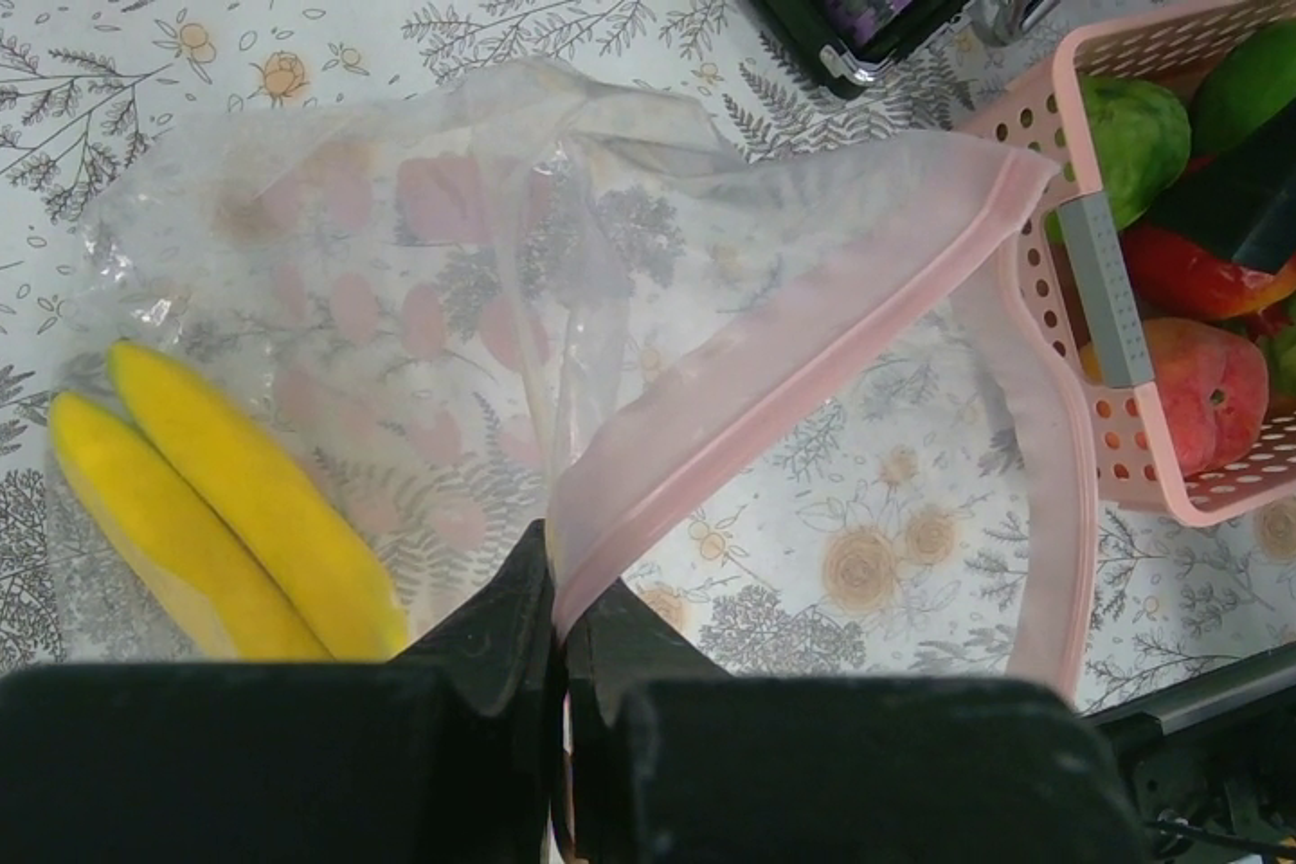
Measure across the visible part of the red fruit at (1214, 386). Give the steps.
Real size ~ 6.4 cm
Edges: (1198, 322), (1234, 462)
Size in the image = sqrt((1234 - 1198)**2 + (462 - 322)**2) = 145 px
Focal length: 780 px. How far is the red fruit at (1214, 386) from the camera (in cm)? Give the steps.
Distance = focal length * real size / size in the image = 780 * 6.4 / 145 = 34.4 cm
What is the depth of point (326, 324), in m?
0.331
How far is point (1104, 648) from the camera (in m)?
0.403
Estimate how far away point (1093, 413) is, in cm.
33.8
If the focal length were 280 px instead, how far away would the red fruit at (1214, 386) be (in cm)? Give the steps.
Distance = focal length * real size / size in the image = 280 * 6.4 / 145 = 12.4 cm
